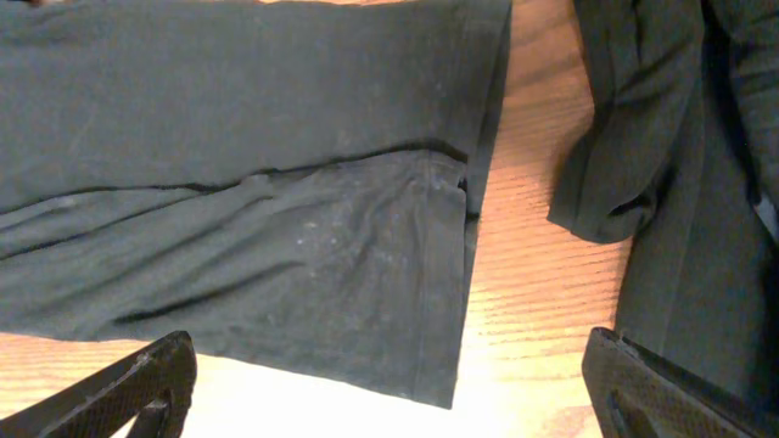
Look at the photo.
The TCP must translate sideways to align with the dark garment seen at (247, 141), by ten centimetres left.
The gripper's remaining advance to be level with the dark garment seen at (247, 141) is nineteen centimetres.
